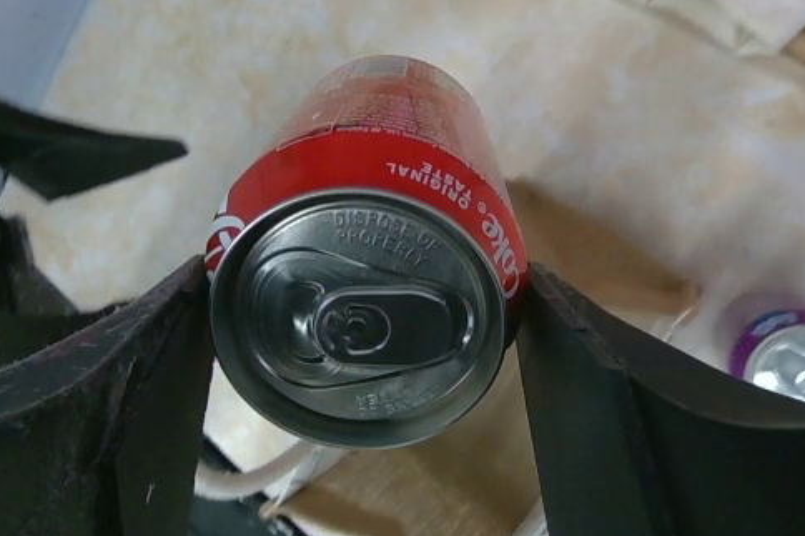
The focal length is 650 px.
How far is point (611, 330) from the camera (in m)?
0.10
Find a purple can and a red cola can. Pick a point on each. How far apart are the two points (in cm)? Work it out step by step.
Purple can: at (800, 353), depth ≈ 29.5 cm
Red cola can: at (365, 257), depth ≈ 11.3 cm
Gap in the image plane ≈ 20.3 cm
Depth gap = 29.5 - 11.3 = 18.2 cm
Total distance = √(gap in the image plane² + depth gap²) = √(20.3² + 18.2²) = 27.3 cm
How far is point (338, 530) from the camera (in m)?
0.49
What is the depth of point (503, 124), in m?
0.47
